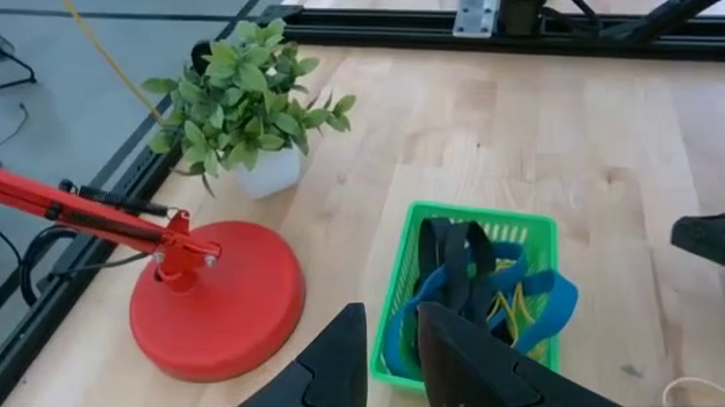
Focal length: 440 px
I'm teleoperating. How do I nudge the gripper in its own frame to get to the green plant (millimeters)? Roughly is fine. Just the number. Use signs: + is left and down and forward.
(102, -27, 276)
